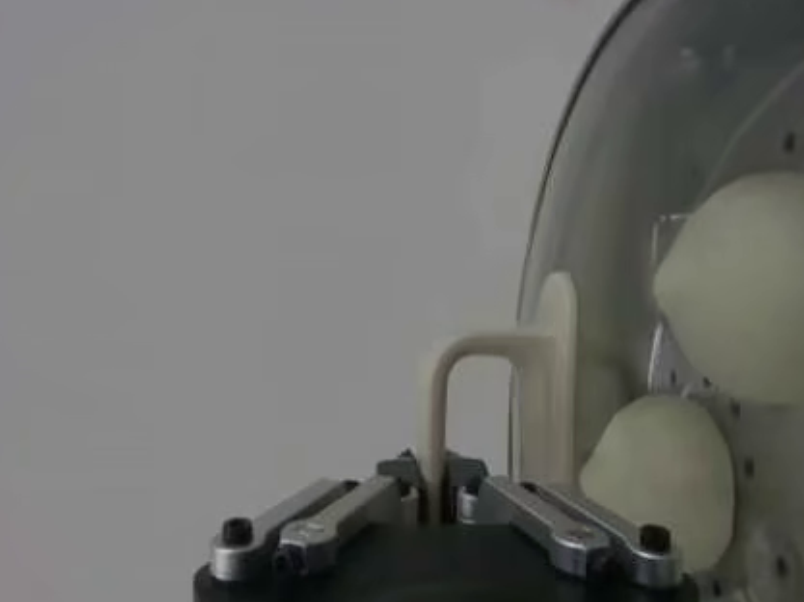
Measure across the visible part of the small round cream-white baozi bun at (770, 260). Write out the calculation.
Real size ≈ 7.6 cm
Endpoints: (770, 174), (770, 402)
Size in pixels = 402 - 174 = 228 px
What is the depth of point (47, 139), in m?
0.505
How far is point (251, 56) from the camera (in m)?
0.500
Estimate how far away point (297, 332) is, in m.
0.510
